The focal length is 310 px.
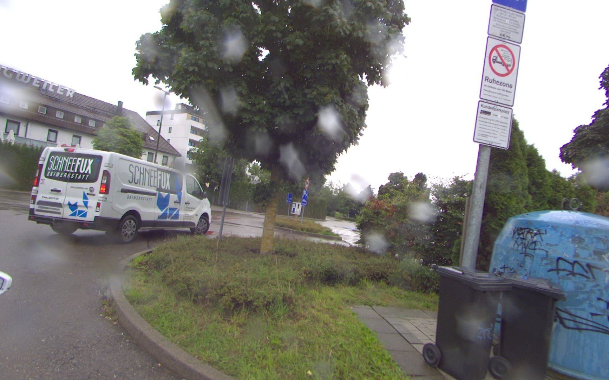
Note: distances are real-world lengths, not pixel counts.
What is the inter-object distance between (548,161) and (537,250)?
2.63 m

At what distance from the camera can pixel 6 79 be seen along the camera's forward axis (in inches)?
1510

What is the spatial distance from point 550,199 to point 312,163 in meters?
3.88

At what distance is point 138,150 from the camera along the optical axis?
26.7m

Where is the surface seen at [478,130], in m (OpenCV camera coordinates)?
(2.48, -0.94, 4.49)

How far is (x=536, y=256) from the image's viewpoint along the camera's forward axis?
3264mm

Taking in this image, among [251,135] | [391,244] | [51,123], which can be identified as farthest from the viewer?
[51,123]

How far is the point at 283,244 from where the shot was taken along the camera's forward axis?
7.43 m

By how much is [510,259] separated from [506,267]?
0.34 ft

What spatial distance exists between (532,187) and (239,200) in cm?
2955

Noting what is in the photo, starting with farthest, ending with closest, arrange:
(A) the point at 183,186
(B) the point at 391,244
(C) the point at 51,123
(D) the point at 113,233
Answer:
1. (C) the point at 51,123
2. (A) the point at 183,186
3. (B) the point at 391,244
4. (D) the point at 113,233

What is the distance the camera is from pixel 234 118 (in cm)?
539

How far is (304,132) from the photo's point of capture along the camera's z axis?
515 cm

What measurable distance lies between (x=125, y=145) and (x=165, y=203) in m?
20.3

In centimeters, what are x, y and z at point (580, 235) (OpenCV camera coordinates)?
(270, 35, 308)

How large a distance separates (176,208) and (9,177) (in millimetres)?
18907

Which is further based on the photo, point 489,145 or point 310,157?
point 310,157

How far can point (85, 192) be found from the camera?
6431mm

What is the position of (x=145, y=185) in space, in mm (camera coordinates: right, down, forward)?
(-3930, -309, 7661)

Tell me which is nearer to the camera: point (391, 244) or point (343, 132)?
point (343, 132)

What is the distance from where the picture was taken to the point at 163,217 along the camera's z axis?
8462 mm

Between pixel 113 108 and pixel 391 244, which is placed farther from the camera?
pixel 113 108

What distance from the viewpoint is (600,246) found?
298 centimetres
